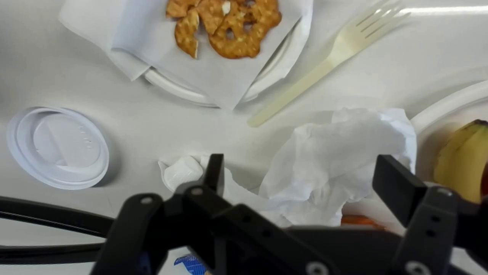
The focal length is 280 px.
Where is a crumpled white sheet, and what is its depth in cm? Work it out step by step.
Position in the image: (328, 160)
Edge pixels: (311, 124), (362, 198)
Apparent span = √((362 - 311)² + (198 - 124)²) = 90 px
True span ≈ 7.2 cm
Depth = focal length × true span / apparent span = 280 × 7.2 / 90 = 22.4 cm
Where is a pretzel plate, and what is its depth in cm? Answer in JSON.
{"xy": [178, 89], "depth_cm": 23.6}
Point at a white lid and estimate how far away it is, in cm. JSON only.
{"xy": [56, 148], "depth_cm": 28.5}
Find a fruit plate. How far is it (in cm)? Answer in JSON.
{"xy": [450, 101], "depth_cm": 22.7}
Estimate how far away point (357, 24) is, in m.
0.217
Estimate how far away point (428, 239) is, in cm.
8.1
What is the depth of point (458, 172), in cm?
24.4
